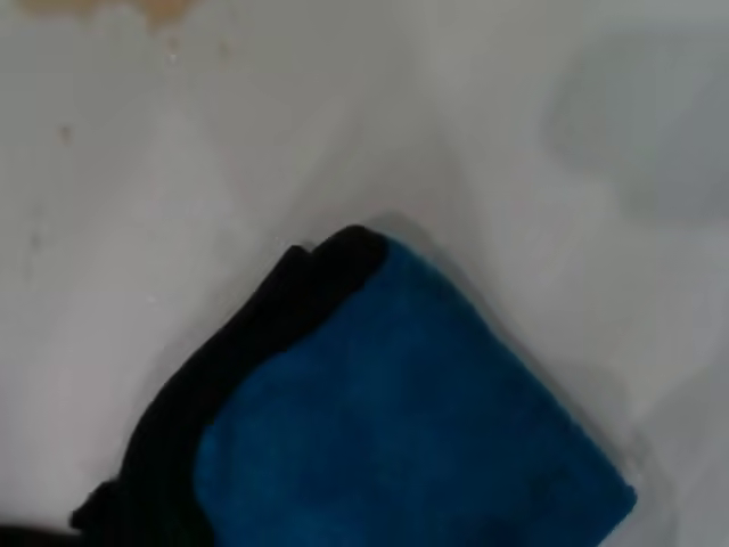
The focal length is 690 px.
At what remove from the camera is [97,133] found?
173mm

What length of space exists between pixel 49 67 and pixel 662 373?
0.565 feet

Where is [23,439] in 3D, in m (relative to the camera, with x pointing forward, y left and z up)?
(0.175, 0.088, -0.041)

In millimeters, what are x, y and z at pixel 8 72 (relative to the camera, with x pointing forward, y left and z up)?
(172, 90, 50)

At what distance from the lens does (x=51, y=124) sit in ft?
0.568

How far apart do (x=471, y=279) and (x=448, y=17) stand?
66mm

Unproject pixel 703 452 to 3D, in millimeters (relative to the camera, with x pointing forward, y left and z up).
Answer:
(179, -85, -46)

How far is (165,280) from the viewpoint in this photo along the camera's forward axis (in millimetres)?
175

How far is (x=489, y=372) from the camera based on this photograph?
0.569 feet

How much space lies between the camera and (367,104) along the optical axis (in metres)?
0.175

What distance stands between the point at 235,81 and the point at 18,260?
0.230ft

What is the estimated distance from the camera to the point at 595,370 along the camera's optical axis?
0.178m

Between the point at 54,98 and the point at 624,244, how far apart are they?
0.148m

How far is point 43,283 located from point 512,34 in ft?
0.436

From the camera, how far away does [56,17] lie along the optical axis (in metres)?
0.172

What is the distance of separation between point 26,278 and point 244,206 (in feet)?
0.186

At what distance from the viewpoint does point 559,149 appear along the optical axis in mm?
176

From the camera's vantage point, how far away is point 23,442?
0.575 feet
